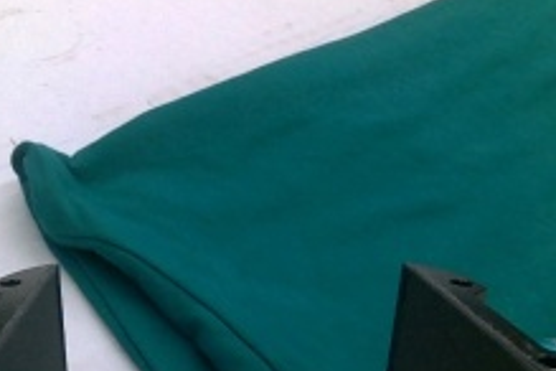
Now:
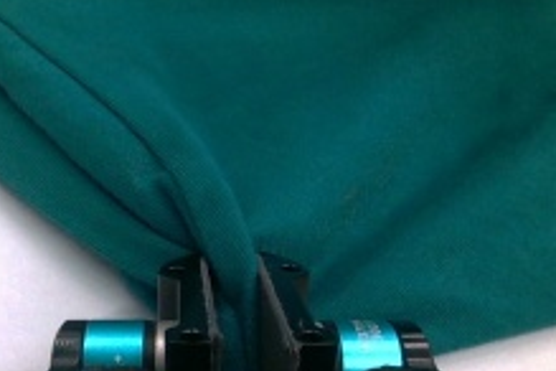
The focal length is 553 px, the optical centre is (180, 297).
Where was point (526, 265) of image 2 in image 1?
out of view
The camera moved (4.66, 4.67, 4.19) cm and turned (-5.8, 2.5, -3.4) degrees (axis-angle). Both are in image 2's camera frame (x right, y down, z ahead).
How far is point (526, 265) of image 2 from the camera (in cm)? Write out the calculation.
Match in image 1: out of view, so can't triangulate
Estimated depth ≈ 11.6 cm
